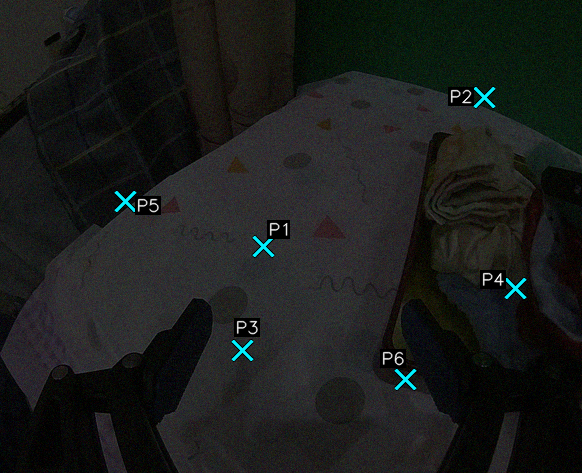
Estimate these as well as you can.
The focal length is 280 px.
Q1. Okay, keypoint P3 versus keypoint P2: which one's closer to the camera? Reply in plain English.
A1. Pretty sure it's keypoint P3.

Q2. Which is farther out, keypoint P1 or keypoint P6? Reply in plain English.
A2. Keypoint P1, it's more distant.

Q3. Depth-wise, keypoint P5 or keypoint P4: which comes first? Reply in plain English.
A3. Keypoint P4 is closer to the camera.

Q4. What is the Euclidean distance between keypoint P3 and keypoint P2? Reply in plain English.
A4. I get 51.9 centimetres.

